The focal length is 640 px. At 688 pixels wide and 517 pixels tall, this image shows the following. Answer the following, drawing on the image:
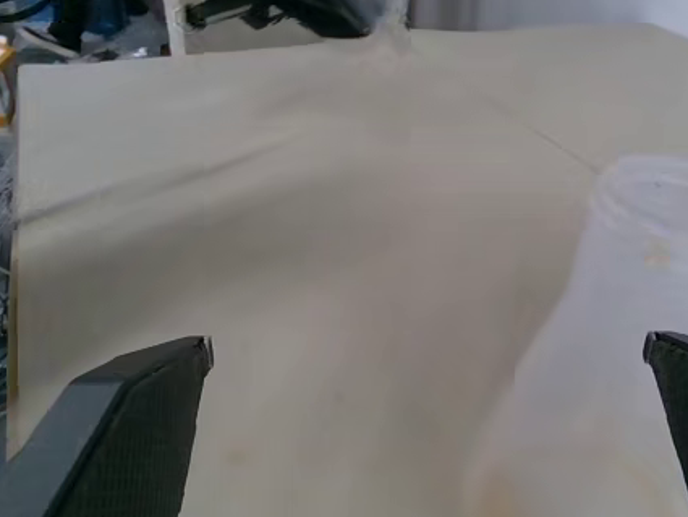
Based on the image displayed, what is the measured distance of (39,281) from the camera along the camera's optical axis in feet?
1.23

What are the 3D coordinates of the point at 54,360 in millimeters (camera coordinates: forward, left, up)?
(316, 139, -50)

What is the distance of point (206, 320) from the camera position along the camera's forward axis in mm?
338

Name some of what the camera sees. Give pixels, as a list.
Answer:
- bottle [630,381]

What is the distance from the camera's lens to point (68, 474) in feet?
0.20

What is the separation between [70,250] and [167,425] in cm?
34.7

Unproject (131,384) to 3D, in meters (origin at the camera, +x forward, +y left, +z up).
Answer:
(0.077, 0.025, -0.015)

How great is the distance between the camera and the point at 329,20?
40.4cm

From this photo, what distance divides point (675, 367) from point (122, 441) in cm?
7.7

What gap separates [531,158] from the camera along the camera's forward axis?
19.77 inches

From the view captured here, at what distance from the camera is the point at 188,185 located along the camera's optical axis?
46.8cm

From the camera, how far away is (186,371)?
93mm

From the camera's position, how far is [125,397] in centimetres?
7.4
